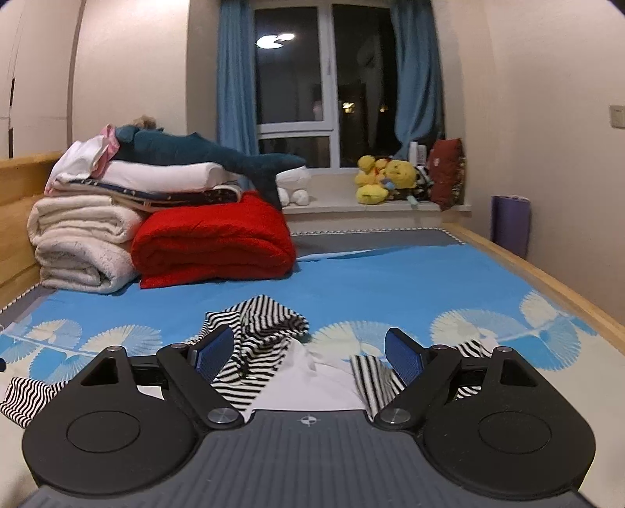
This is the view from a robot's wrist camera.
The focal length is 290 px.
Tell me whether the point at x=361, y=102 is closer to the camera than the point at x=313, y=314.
no
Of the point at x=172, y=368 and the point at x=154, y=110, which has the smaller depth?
the point at x=172, y=368
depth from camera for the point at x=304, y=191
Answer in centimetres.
141.1cm
